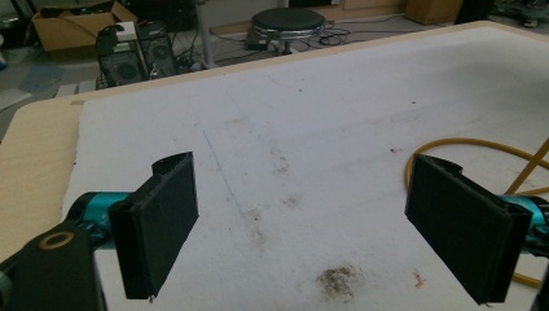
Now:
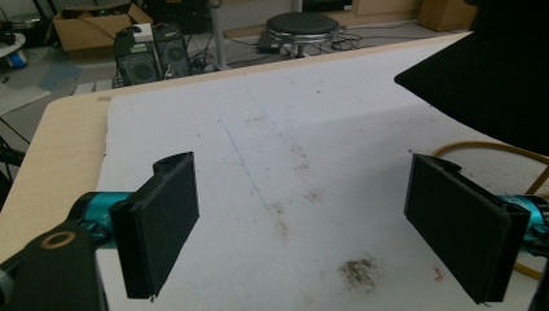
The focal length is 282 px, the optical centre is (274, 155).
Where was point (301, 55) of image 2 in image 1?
[288, 51]
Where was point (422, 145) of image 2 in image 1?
[405, 144]
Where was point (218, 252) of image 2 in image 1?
[190, 264]
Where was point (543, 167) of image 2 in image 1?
[524, 163]
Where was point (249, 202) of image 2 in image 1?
[225, 210]
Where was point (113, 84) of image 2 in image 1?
[96, 85]
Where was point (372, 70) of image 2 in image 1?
[355, 67]
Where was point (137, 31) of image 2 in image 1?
[120, 30]
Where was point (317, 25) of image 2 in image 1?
[303, 20]
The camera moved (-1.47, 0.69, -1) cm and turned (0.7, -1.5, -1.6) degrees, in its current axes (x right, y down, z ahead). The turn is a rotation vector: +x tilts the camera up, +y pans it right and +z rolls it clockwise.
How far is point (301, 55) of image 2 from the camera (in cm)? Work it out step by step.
In image 1: (288, 51)
Lens distortion: small
Corrected for the turn = (288, 51) rotated by (-0.7, 1.5, 1.6) degrees = (298, 55)
Shift in x = 298 - 301 = -3 px, too small to triangulate
Depth by eye ~ 130.9 cm
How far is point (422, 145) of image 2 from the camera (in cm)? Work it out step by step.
In image 1: (405, 144)
Lens distortion: small
Corrected for the turn = (405, 144) rotated by (-0.7, 1.5, 1.6) degrees = (414, 151)
Shift in x = 414 - 422 = -8 px, too small to triangulate
Depth by eye ~ 31.0 cm
